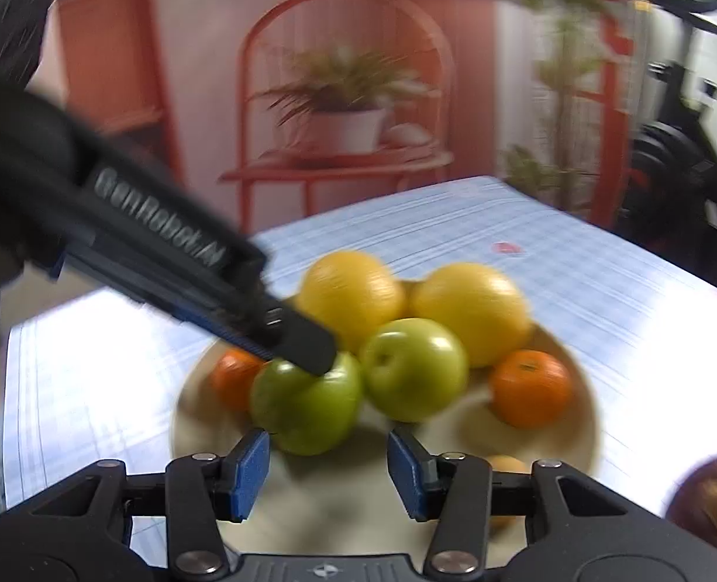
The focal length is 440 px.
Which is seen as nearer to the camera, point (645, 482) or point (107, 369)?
point (645, 482)

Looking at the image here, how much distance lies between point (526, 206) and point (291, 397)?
394 mm

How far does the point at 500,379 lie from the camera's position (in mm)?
184

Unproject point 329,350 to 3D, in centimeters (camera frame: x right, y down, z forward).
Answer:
(-1.0, 2.0, 14.7)

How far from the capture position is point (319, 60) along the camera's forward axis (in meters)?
0.72

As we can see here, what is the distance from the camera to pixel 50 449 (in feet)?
0.57

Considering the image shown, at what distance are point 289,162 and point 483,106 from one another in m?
0.41

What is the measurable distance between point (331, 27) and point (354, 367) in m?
0.73

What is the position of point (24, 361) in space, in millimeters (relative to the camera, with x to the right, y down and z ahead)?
(-234, 45, 238)

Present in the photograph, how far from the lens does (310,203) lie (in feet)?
2.77

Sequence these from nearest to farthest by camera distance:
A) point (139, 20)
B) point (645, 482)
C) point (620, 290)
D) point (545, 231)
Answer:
point (645, 482)
point (620, 290)
point (545, 231)
point (139, 20)

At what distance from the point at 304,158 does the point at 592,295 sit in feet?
2.08

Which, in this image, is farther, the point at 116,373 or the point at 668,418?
the point at 116,373

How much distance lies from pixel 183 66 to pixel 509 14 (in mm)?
640

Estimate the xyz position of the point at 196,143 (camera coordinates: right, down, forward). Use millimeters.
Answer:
(-295, -281, 743)

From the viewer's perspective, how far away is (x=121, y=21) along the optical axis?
595 mm

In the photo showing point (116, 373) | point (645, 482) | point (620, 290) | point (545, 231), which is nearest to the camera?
point (645, 482)

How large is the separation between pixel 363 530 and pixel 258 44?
776mm

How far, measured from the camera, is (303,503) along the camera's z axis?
0.500 feet

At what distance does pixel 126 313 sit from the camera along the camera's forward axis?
0.29m

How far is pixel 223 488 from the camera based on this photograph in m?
0.08

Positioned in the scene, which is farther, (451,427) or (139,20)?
(139,20)

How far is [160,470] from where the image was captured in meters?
0.17
